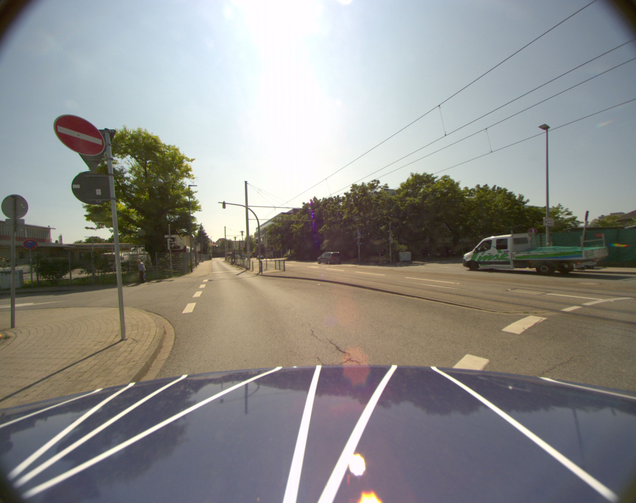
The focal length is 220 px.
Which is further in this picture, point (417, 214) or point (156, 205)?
point (417, 214)

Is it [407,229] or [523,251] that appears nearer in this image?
[523,251]

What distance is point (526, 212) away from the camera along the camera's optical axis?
36853 millimetres

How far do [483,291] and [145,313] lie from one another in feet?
38.0

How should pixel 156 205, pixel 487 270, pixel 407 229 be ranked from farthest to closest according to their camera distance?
pixel 407 229 > pixel 156 205 > pixel 487 270

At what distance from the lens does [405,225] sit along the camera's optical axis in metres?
31.8

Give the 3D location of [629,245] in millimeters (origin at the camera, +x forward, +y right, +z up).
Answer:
(12381, 17172, 445)

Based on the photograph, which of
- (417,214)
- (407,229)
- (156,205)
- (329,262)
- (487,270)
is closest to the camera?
(487,270)

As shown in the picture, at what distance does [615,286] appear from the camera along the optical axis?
849 cm

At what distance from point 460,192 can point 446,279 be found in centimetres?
2660

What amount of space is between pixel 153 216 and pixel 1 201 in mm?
21437

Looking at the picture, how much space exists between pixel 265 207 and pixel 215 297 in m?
19.0

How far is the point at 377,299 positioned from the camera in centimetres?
791

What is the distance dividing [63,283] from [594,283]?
3226cm

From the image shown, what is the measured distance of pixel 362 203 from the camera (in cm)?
2822

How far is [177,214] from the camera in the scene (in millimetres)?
25228

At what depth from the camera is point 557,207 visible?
1954 inches

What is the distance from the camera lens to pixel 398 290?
8.75 m

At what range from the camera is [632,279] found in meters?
9.95

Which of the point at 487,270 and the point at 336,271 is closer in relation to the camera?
the point at 487,270

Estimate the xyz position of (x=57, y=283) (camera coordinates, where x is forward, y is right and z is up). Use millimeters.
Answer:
(14610, -17143, -1935)

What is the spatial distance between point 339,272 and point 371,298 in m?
9.02

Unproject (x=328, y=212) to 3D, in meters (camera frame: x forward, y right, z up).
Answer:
(39.58, 1.72, 7.40)
